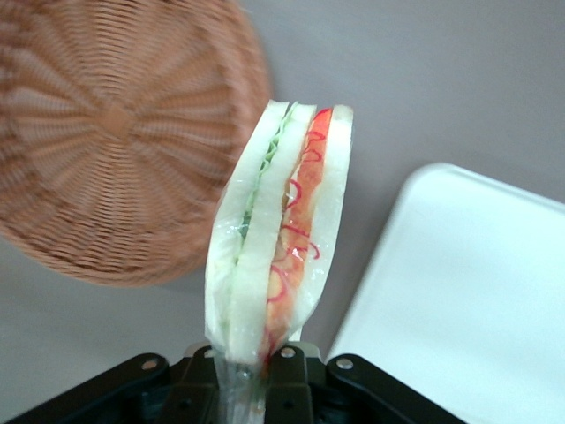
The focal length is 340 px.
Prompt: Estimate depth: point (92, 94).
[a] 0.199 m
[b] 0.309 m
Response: [b]

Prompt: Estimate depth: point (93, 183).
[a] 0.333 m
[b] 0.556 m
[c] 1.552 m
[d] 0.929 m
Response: [a]

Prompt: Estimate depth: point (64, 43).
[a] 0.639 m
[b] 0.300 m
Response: [b]

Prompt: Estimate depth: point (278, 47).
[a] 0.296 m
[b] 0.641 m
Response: [a]

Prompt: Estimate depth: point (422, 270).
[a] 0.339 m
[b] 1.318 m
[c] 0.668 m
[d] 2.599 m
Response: [a]

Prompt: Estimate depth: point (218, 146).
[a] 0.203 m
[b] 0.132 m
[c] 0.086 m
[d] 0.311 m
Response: [d]

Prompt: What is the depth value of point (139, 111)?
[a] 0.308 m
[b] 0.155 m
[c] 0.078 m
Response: [a]

